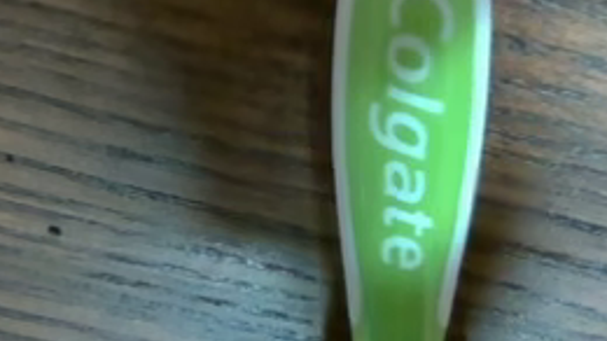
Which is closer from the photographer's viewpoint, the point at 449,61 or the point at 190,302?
the point at 449,61

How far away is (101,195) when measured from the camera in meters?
0.085

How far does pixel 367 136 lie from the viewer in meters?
0.070

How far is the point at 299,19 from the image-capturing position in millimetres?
71

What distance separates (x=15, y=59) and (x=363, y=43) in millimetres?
35

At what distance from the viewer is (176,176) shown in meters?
0.083

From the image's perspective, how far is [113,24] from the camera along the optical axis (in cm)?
7.4

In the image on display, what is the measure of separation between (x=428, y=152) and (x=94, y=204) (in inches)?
1.50

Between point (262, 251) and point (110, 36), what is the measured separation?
0.028m

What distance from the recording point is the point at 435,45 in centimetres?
6.5

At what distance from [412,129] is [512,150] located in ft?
0.042

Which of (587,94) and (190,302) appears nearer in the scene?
(587,94)

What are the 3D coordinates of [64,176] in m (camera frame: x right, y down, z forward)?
(-0.025, 0.001, 0.085)

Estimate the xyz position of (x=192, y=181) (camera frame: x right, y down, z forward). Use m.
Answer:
(-0.011, 0.001, 0.083)

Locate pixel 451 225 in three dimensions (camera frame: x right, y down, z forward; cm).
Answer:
(1.5, 0.5, 7.5)

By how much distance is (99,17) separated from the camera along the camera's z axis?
7.4cm

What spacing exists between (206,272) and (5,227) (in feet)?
0.075

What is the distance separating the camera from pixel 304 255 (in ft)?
0.281

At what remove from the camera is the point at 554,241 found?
8.0cm
